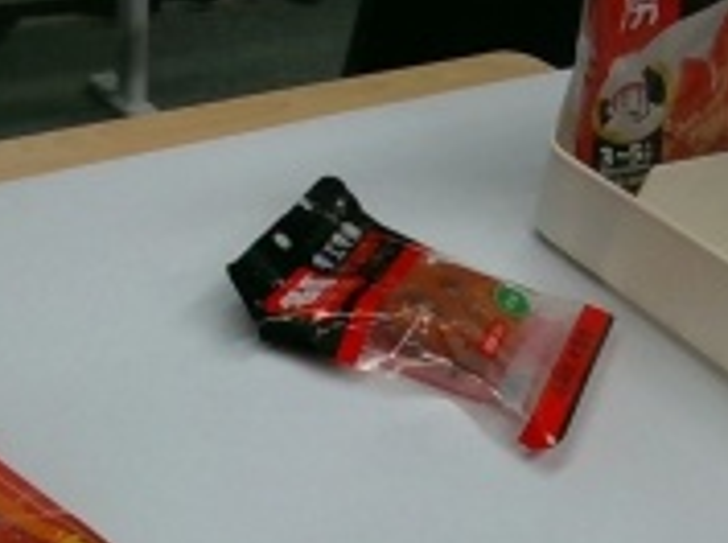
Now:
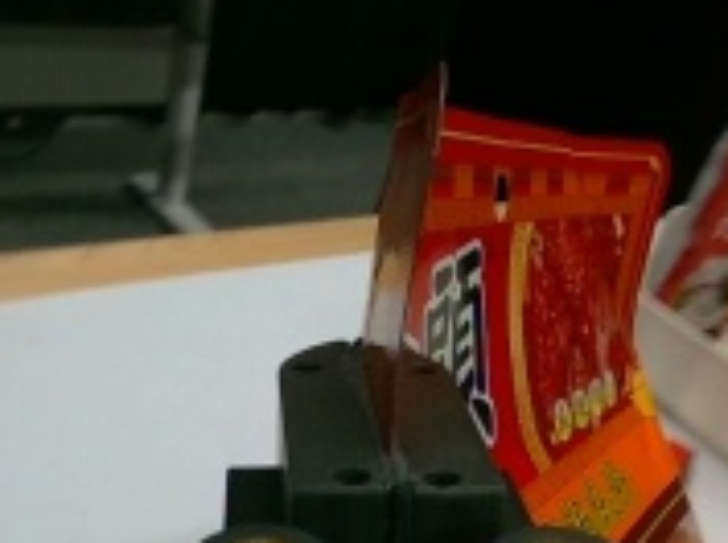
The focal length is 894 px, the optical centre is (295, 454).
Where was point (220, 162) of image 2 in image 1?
[184, 53]
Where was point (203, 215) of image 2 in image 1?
[164, 106]
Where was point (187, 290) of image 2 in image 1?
[56, 186]
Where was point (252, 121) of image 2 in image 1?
[216, 4]
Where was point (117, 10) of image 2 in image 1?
out of view
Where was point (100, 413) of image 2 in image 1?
out of view
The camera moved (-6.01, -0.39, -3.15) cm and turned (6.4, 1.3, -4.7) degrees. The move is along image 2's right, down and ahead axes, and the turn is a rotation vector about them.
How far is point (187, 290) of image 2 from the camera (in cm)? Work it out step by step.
In image 1: (56, 186)
Lens distortion: small
Without the rotation = (56, 186) rotated by (-6.4, -1.3, 4.7) degrees = (59, 272)
Disparity in x = 59 - 187 = -128 px
Pixels from centre = 59 - 295 = -236 px
Depth = (focal length · move right - pixels from centre · move ahead) / disparity = (894 · (-6.01) - (-236) · (-3.15)) / (-128) = (-5372.94 - 743.4) / (-128) = -6116.34 / (-128) = 47.8 cm
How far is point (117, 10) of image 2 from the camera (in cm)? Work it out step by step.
In image 1: out of view, so can't triangulate
Depth by eye ≈ 210.8 cm
